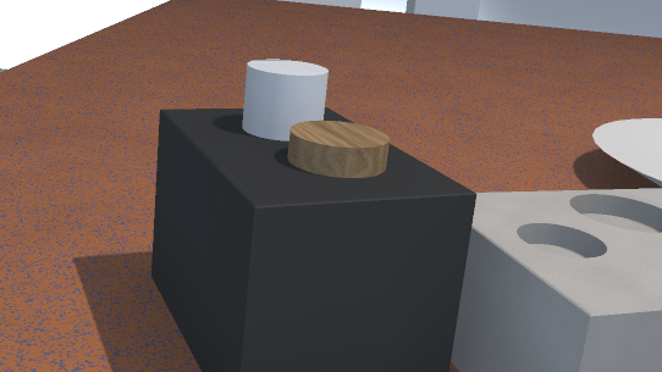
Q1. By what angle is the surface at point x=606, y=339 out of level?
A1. 90 deg

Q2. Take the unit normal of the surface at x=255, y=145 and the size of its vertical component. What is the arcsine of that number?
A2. 90 deg

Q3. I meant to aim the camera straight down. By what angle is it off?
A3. 71 deg

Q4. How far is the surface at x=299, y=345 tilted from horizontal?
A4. 90 deg

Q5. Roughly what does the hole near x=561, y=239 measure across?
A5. 1 inch

